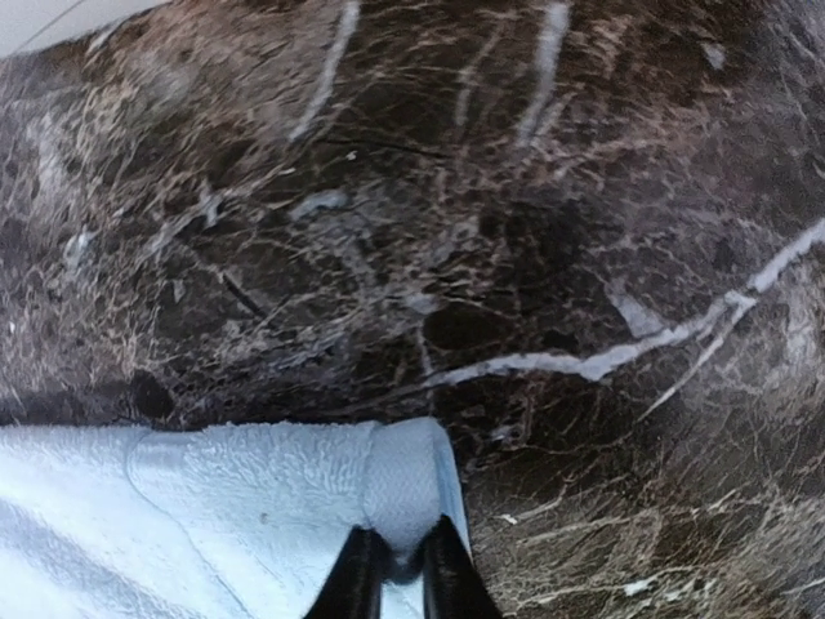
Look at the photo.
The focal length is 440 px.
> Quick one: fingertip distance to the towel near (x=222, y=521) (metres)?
about 0.050 metres
